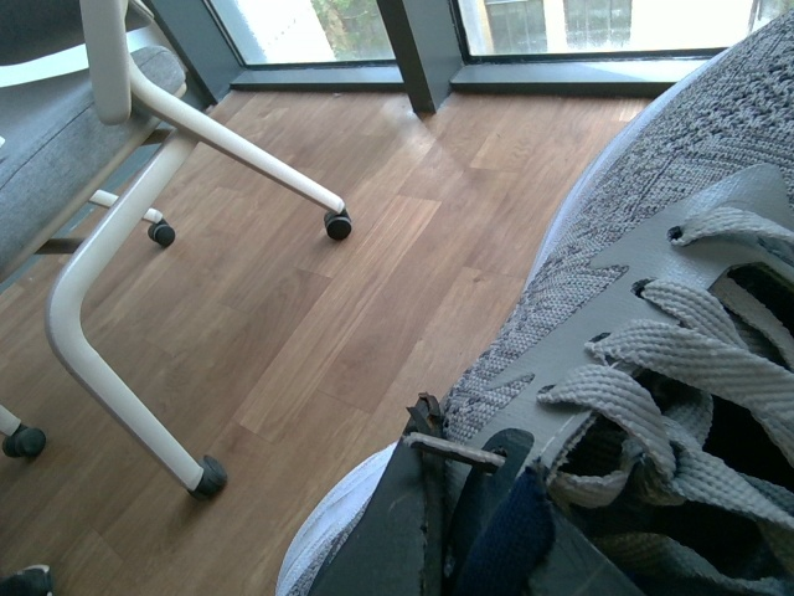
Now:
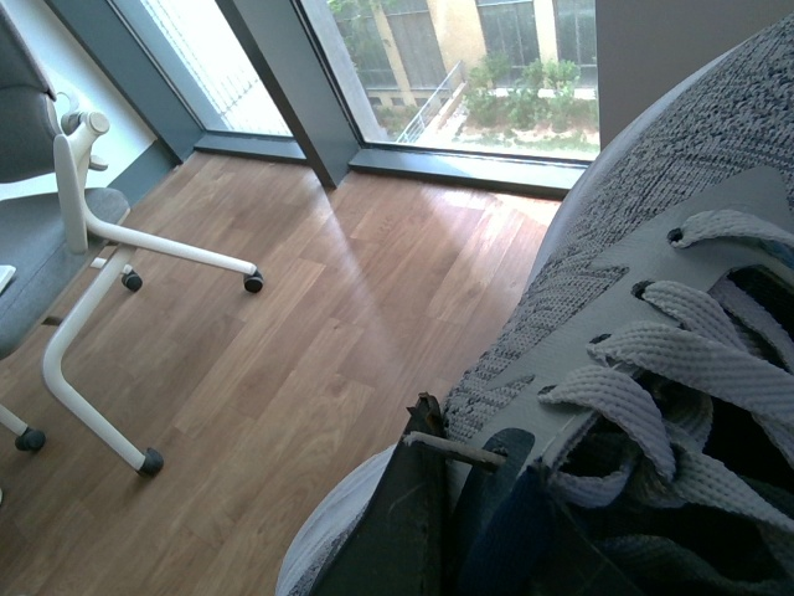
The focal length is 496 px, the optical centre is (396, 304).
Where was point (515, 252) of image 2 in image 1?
hidden
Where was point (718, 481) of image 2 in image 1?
on the gripper
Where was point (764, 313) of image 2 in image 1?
on the gripper
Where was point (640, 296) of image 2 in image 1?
on the gripper
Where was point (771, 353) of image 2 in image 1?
on the gripper
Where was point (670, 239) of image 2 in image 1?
on the gripper
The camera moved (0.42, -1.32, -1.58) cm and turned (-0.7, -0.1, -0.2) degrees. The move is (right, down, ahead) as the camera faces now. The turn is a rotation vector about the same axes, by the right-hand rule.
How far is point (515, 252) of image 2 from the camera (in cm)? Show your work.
Match in image 1: hidden, so can't triangulate
Depth ~ 108.3 cm
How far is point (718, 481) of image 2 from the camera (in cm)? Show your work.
Match in image 1: it moves with the camera, so can't triangulate
Depth ~ 7.1 cm
